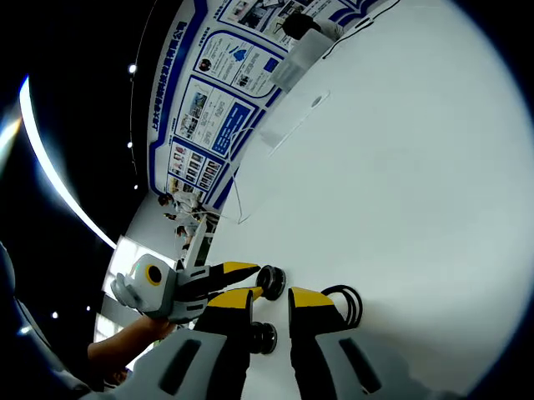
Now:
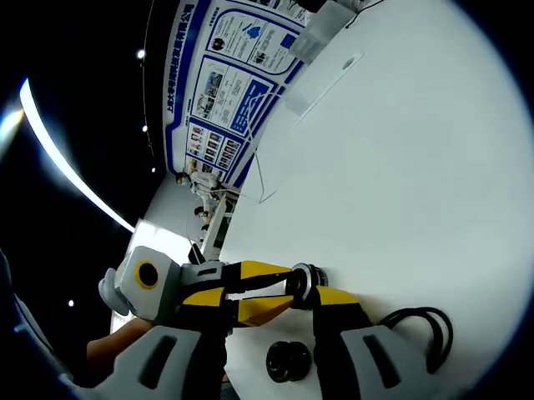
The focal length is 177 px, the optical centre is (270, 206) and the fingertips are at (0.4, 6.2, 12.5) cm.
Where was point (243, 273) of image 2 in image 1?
[225, 270]
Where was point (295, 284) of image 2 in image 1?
[263, 279]
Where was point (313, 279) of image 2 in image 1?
[275, 276]
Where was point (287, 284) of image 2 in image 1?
[257, 279]
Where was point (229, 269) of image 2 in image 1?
[214, 269]
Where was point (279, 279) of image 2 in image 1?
[251, 273]
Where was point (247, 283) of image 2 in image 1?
[228, 277]
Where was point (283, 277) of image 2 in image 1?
[253, 271]
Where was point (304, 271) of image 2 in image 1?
[269, 270]
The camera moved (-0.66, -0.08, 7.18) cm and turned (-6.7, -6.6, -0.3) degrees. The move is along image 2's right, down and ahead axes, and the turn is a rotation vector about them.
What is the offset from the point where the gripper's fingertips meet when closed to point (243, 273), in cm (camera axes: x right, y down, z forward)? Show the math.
Match in image 1: (225, 270)
Lens distortion: too large to triangulate
Depth by eye ≈ 15.1 cm
Right of the camera ≈ -2.5 cm
Down from the camera ≈ 6.1 cm
Offset = (right, down, depth) - fingertips = (-2.5, 6.1, 15.1) - (0.4, 6.2, 12.5) = (-2.9, -0.1, 2.6) cm
Between the fingers? no
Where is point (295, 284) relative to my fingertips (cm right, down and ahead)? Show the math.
Match in image 1: (263, 279)
Lens distortion: small
With the camera's turn undone = (263, 279) rotated by (6.7, 6.6, 0.3) degrees = (283, 256)
Shift in y = 256 - 284 = -28 px
Pixels from centre = 256 - 206 = 50 px
Depth = (focal length * move down - pixels from centre * move ahead) / shift = (177 * (-0.08) - 50 * 7.18) / (-28) = (-14.16 - 359) / (-28) = -373.16 / (-28) = 13.3 cm
Right of the camera ≈ 2.1 cm
Down from the camera ≈ 6.4 cm
Offset = (right, down, depth) - fingertips = (2.1, 6.4, 13.3) - (0.4, 6.2, 12.5) = (1.7, 0.2, 0.8) cm
Between the fingers? maybe
